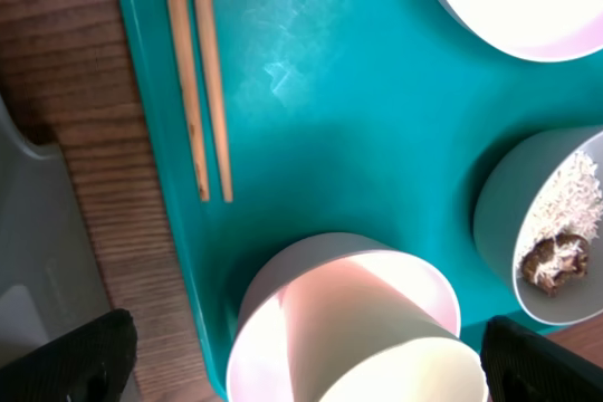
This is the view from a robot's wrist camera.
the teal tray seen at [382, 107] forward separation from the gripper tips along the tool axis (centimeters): 11.9
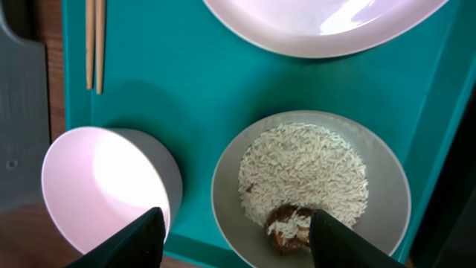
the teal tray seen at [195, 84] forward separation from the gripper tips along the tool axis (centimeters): 12.7
